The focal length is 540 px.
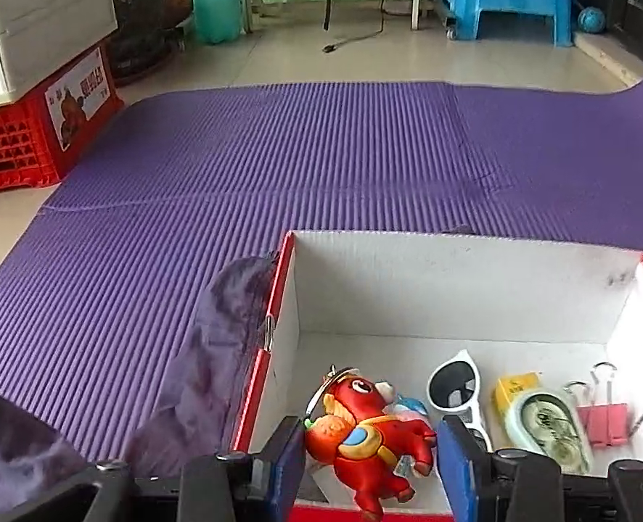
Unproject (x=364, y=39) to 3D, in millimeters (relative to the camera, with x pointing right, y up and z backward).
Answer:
(104, 587, -1351)

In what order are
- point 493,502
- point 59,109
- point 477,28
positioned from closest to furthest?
point 493,502 → point 59,109 → point 477,28

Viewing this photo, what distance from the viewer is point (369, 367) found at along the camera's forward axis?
442 millimetres

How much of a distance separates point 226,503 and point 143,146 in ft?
2.83

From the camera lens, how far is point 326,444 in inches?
5.55

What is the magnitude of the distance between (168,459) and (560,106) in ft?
2.97

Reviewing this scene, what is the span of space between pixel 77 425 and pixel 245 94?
75.1cm

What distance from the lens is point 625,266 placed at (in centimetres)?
38.5

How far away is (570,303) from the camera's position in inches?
16.43

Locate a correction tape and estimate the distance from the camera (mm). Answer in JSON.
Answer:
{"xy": [547, 430], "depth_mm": 332}

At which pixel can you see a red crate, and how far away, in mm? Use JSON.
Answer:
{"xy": [7, 114], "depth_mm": 739}

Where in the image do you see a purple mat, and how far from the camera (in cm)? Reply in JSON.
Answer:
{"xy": [377, 158], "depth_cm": 76.9}

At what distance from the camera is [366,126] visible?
2.822 ft

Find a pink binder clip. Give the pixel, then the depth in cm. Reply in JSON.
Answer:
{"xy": [605, 423], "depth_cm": 36.1}

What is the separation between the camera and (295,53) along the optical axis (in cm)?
126.6

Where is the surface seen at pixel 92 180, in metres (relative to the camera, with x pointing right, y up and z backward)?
(-0.354, 0.128, -0.782)

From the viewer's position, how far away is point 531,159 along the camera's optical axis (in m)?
0.76

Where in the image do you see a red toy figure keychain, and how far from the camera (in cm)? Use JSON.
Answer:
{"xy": [369, 441], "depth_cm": 13.9}

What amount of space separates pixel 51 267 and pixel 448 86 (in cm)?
78.4

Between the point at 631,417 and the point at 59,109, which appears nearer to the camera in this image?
the point at 631,417

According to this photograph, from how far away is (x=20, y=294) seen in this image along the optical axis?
57.2 cm

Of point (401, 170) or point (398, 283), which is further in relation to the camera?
point (401, 170)
